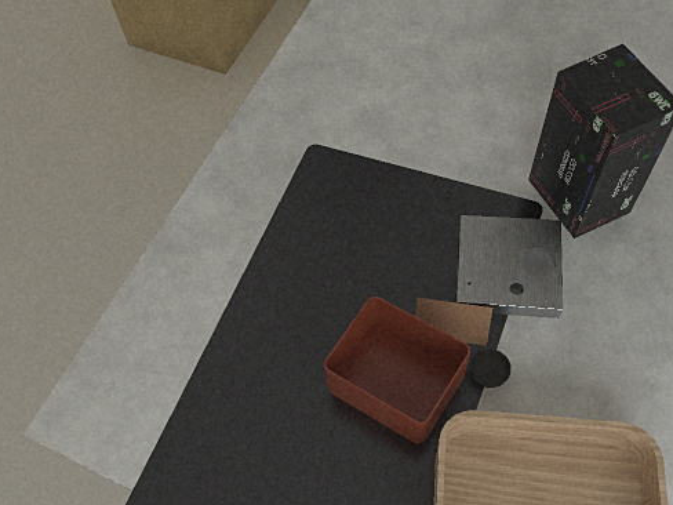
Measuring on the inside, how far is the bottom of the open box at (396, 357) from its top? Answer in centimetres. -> 8
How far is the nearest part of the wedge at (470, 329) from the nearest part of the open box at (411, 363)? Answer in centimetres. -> 1
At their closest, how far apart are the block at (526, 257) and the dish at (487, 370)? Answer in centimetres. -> 6
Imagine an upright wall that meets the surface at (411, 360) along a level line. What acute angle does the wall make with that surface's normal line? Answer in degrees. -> 0
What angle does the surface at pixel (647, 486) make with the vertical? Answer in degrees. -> 1
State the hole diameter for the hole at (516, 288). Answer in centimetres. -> 2
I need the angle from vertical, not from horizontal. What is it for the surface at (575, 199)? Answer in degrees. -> 0
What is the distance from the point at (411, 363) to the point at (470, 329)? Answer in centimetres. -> 10
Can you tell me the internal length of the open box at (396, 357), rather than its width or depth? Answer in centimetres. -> 15
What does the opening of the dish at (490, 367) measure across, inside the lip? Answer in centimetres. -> 5
